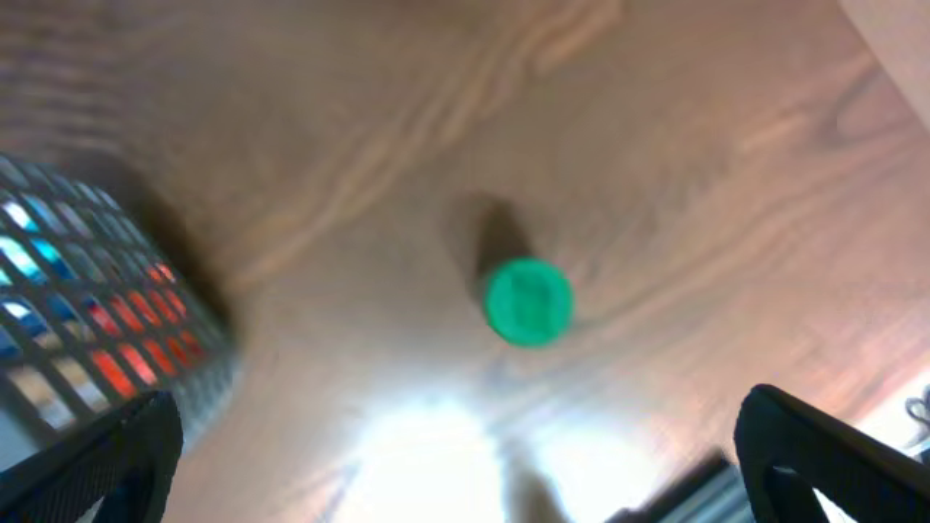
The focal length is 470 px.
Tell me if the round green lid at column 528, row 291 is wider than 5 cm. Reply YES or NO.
YES.
